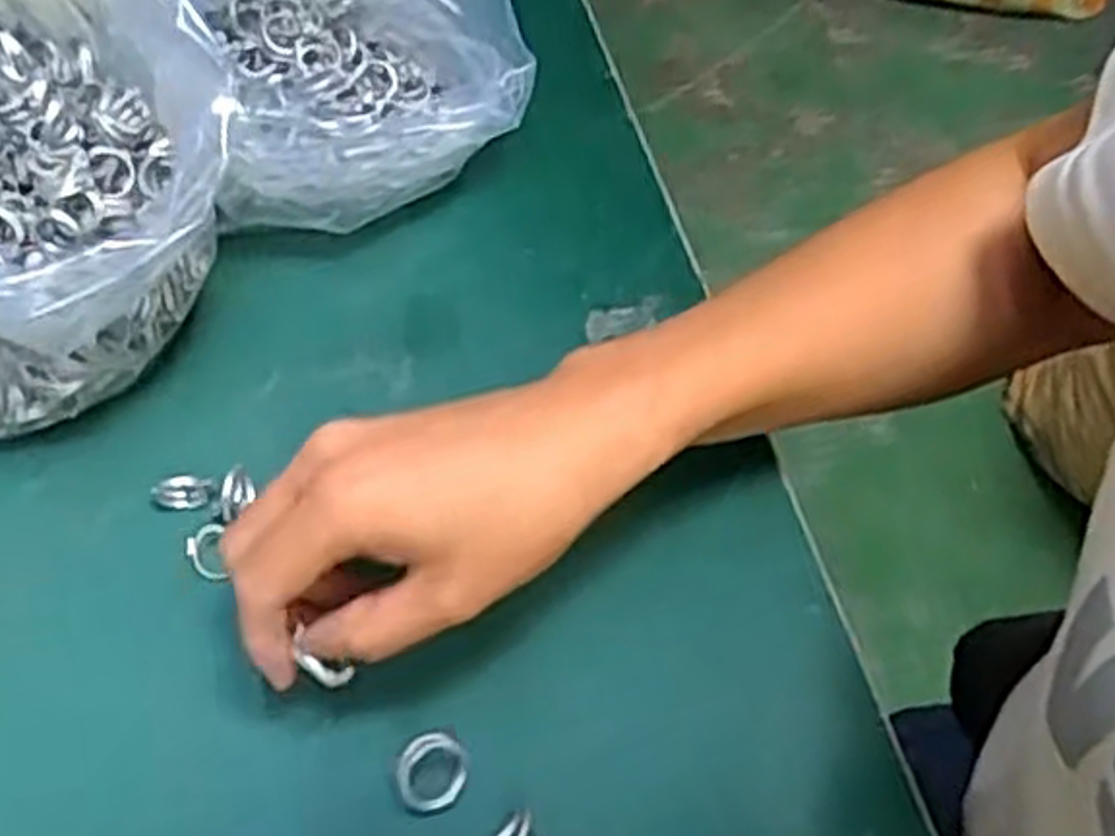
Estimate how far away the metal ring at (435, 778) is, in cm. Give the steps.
Edges: (431, 731), (431, 816)
True size ≈ 2.6 cm
Size in the image = 816 − 731 = 85 px
Focal length ≈ 1190 px
Distance = focal length × true size ÷ size in the image = 1190 × 2.6 ÷ 85 = 36.4 cm
